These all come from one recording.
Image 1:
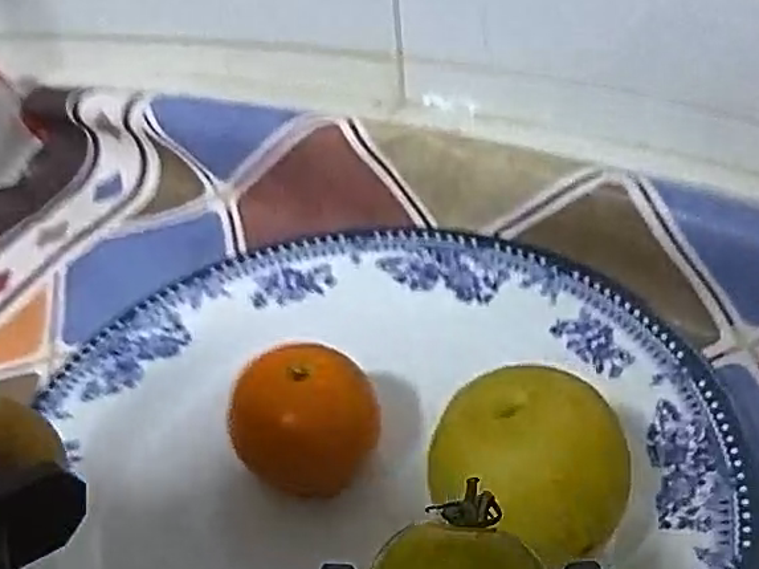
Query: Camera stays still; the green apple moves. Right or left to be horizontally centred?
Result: left
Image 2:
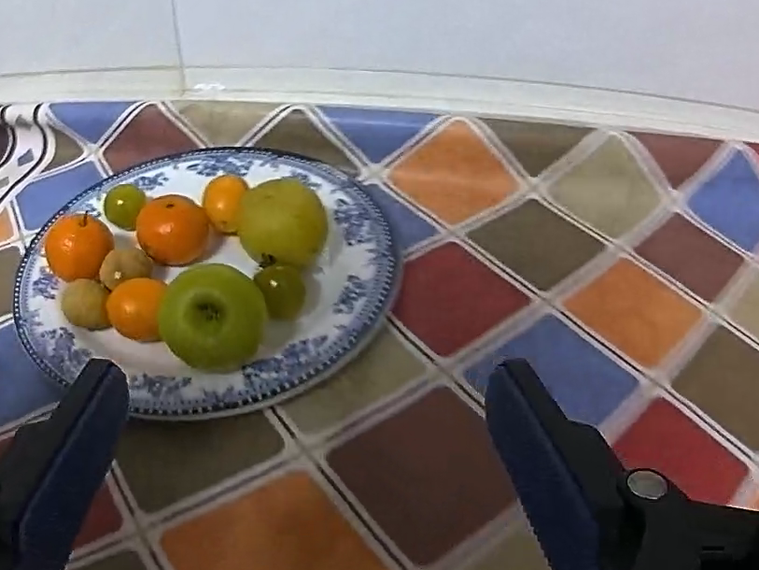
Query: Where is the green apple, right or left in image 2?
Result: left
